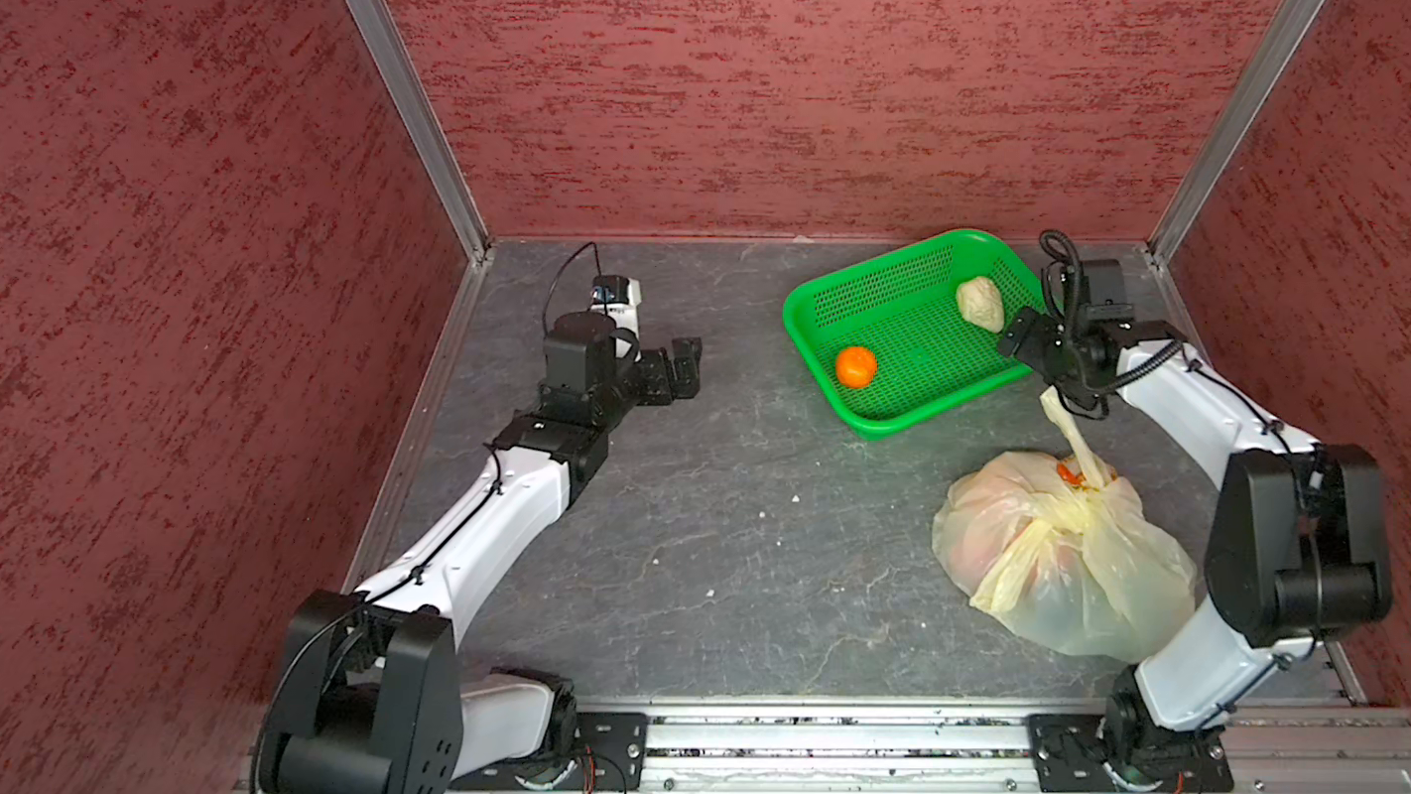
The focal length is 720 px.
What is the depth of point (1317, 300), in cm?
91.3
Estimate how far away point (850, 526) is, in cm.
92.1
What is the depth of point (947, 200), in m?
1.203
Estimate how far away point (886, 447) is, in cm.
99.6
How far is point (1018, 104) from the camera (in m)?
1.063
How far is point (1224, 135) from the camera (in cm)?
108.3
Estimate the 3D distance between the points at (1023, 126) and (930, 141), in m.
0.141
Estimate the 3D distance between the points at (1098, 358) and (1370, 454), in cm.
23.0
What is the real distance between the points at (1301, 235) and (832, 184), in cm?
65.8
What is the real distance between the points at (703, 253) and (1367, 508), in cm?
95.2
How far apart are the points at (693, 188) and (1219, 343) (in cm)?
88.0
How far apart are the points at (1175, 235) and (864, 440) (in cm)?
69.3
